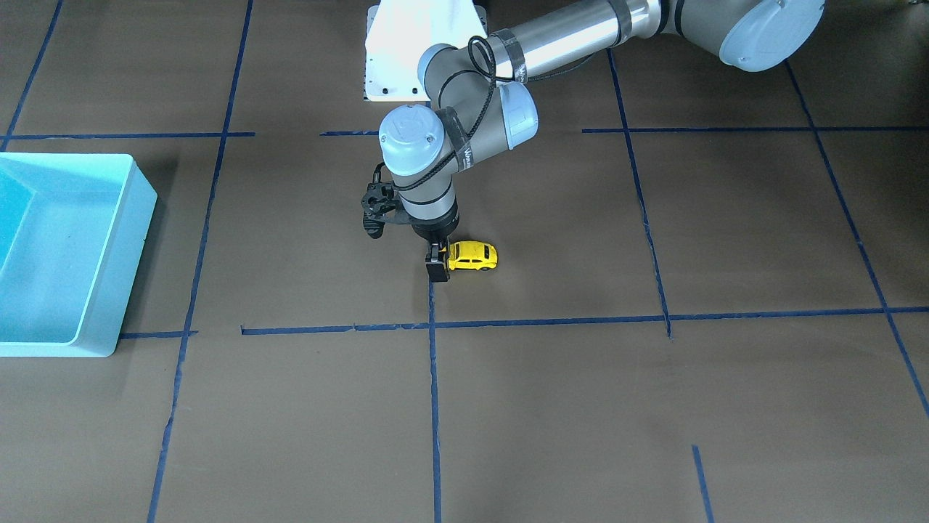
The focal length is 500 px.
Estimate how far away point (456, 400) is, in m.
0.786
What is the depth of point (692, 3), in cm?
69.2
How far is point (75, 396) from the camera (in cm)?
76.6
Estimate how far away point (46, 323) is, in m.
0.803
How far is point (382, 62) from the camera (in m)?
1.050
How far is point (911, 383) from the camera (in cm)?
82.5
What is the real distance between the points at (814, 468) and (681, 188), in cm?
51.4
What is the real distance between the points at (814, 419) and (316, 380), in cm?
79.3
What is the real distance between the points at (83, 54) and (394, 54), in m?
0.638
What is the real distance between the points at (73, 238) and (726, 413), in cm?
112.4
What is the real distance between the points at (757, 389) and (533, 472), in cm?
39.3
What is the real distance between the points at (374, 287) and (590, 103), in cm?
59.5
